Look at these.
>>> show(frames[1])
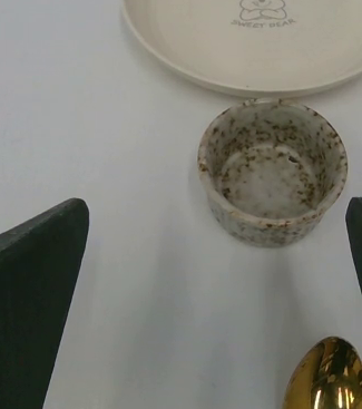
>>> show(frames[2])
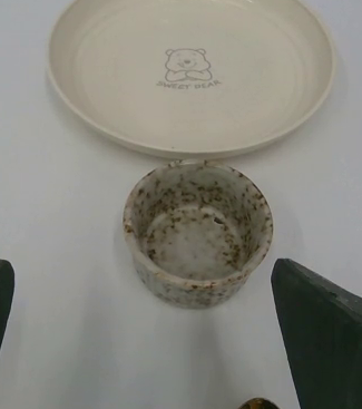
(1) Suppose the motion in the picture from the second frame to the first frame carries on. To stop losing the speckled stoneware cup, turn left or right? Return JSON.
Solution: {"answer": "right"}
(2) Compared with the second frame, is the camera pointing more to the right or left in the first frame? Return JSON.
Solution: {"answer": "left"}
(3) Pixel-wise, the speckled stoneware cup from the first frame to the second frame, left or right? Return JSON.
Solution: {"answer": "left"}
